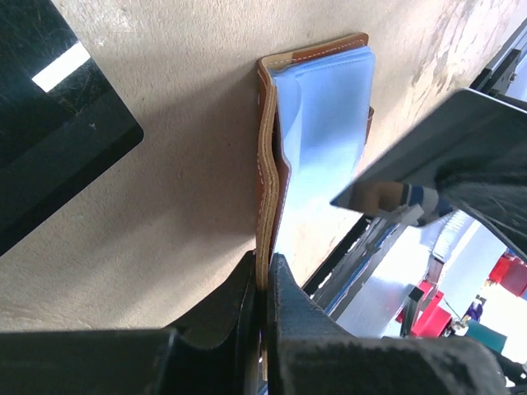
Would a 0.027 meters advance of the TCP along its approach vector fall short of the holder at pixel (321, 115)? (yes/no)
Yes
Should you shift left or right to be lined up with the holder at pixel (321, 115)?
Right
